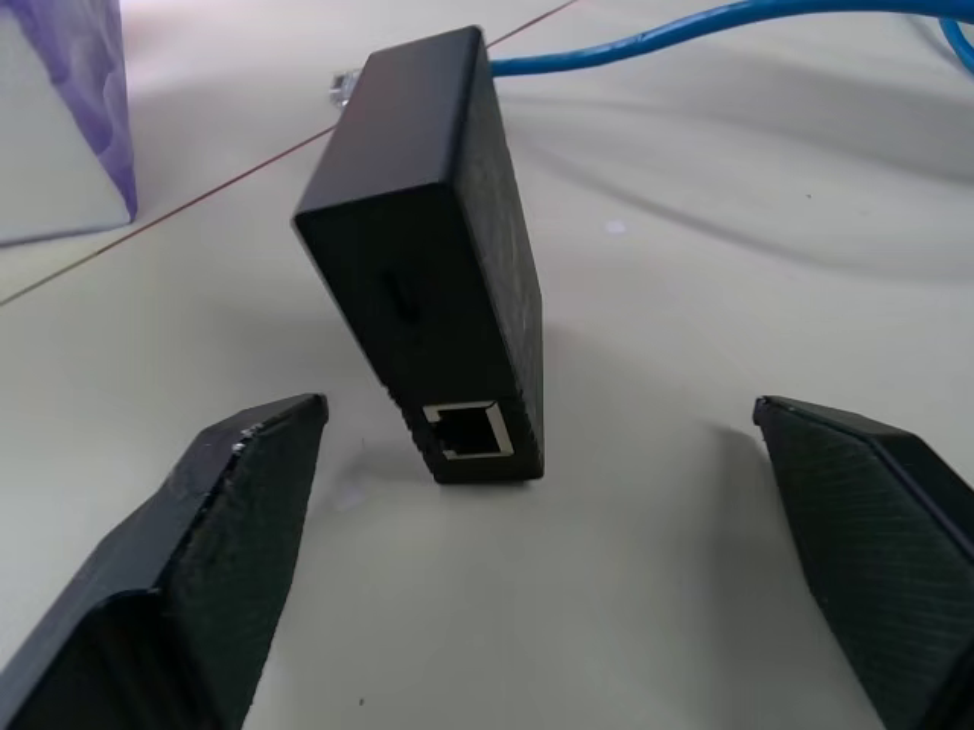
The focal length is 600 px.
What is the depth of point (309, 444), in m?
0.09
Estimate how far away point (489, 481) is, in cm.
10.0
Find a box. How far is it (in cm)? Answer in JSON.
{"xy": [434, 276], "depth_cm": 7.0}
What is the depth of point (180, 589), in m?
0.06
